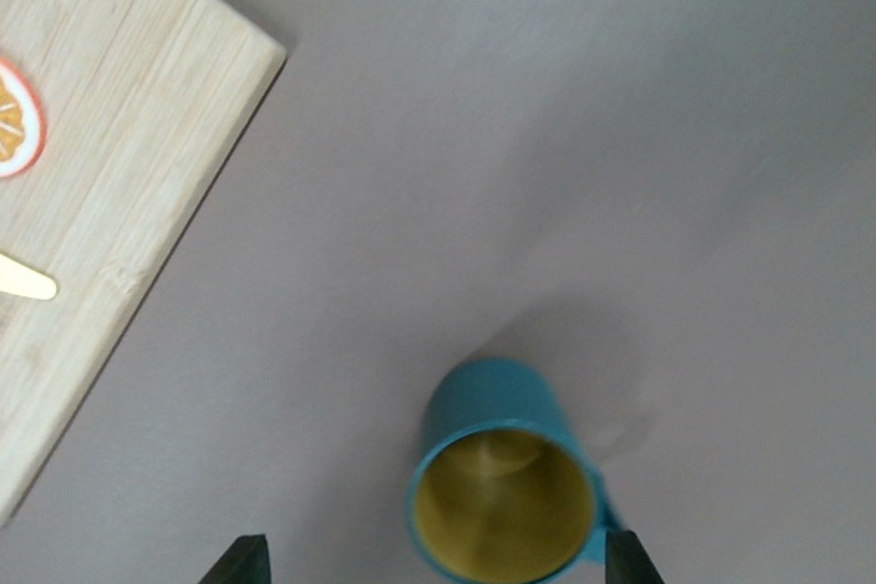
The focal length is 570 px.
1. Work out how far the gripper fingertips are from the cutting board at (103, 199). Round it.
24 cm
